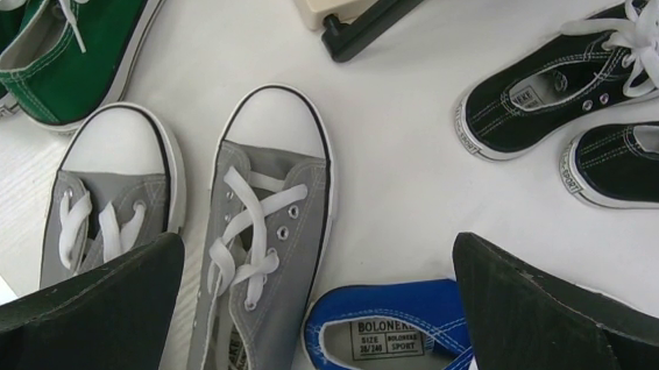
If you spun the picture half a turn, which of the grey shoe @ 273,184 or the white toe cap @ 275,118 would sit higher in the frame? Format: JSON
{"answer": "the grey shoe"}
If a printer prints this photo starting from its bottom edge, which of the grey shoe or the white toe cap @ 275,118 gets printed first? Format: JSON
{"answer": "the grey shoe"}
